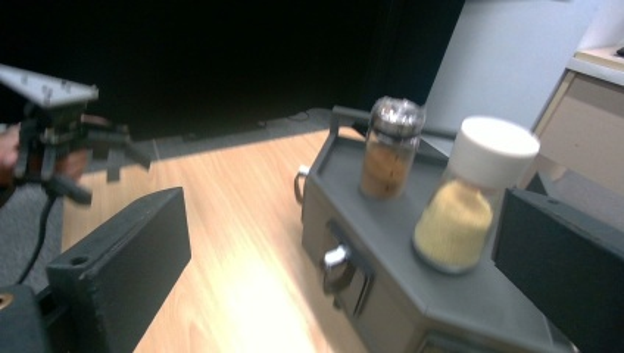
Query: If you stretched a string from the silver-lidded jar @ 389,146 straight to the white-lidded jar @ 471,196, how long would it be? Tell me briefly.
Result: distance from the silver-lidded jar @ 389,146 to the white-lidded jar @ 471,196 is roughly 12.4 cm
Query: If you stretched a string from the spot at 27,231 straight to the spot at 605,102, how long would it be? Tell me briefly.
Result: distance from the spot at 27,231 to the spot at 605,102 is roughly 246.2 cm
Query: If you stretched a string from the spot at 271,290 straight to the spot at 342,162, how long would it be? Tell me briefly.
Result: distance from the spot at 271,290 to the spot at 342,162 is roughly 22.2 cm
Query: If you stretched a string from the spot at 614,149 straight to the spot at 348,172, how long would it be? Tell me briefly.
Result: distance from the spot at 614,149 to the spot at 348,172 is roughly 158.3 cm
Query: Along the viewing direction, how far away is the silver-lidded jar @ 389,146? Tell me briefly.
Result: Relative to the camera, the silver-lidded jar @ 389,146 sits at a depth of 40.9 cm.
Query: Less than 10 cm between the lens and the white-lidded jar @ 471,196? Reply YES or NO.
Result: NO
